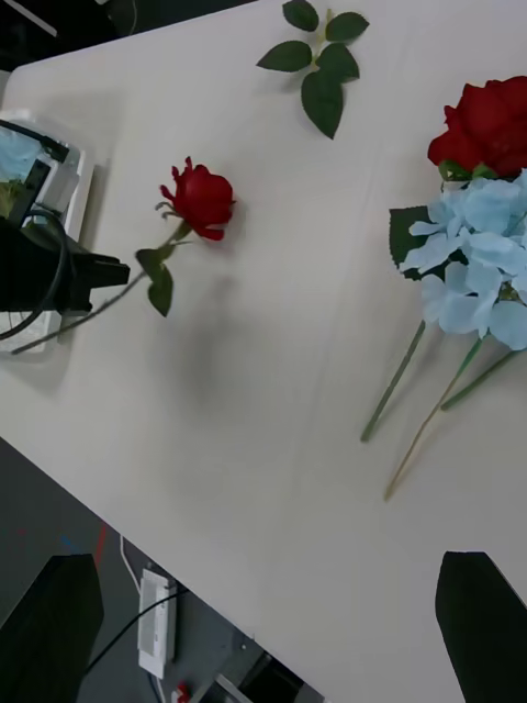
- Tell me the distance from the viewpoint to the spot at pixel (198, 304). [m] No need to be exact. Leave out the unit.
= 0.55
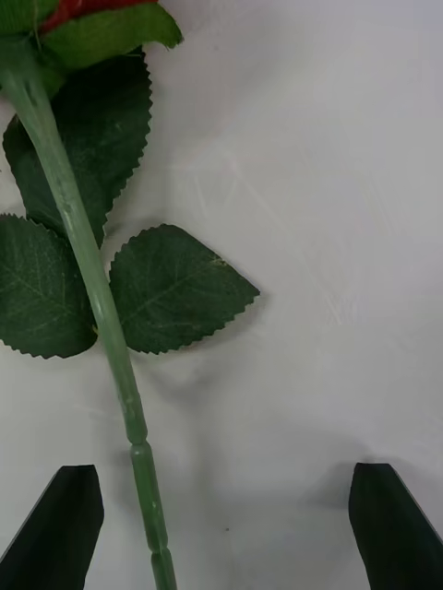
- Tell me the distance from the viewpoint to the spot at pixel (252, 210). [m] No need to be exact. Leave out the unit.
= 0.10
